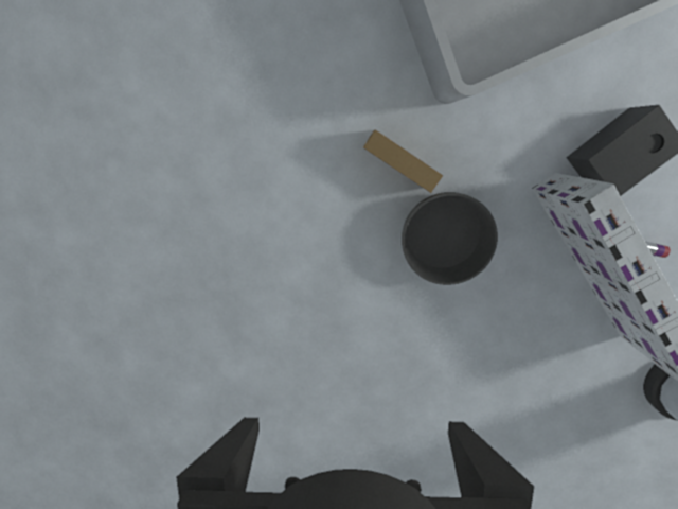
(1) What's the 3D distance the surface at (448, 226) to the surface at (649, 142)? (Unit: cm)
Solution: 21.4 centimeters
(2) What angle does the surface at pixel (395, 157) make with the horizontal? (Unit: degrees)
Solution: 0 deg
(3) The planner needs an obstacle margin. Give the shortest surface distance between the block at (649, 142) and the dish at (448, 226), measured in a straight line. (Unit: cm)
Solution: 10.6 centimeters
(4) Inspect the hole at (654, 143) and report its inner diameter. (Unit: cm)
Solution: 1.9 centimeters
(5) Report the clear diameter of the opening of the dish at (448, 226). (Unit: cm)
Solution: 10.0 centimeters
